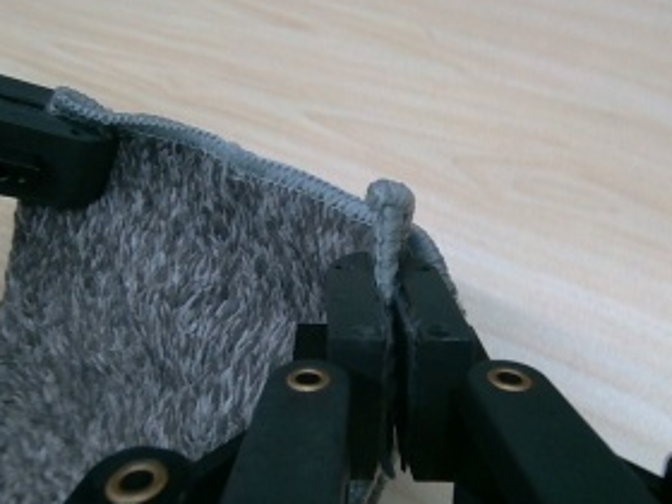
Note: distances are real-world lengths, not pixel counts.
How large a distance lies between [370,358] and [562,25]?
24.3 centimetres

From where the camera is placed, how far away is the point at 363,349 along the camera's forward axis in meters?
0.077

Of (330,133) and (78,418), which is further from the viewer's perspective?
(330,133)

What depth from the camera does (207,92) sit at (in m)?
0.266

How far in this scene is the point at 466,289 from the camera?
0.611 feet

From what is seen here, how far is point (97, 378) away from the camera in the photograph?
172 millimetres

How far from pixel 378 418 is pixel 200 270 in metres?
0.091

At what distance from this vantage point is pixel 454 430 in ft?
0.253

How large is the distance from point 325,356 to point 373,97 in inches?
7.33

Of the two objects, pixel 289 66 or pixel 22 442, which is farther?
pixel 289 66

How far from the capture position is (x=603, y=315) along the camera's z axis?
6.85 inches

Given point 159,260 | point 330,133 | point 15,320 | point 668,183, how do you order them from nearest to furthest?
point 159,260
point 15,320
point 668,183
point 330,133

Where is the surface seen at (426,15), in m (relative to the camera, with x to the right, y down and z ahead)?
(0.047, -0.124, 0.275)

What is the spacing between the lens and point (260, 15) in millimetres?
296

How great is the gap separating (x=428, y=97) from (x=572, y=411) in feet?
0.653

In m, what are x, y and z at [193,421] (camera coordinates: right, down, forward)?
(-0.045, 0.053, 0.163)

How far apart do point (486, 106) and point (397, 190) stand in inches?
6.24

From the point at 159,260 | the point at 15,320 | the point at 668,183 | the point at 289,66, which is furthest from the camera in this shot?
the point at 289,66

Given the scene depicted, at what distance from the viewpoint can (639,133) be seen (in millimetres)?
214

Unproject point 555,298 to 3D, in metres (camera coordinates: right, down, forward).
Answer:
(0.076, 0.016, 0.180)

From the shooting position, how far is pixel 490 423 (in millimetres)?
64

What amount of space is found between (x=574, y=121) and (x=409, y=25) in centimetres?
10.2

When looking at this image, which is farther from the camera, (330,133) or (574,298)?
(330,133)
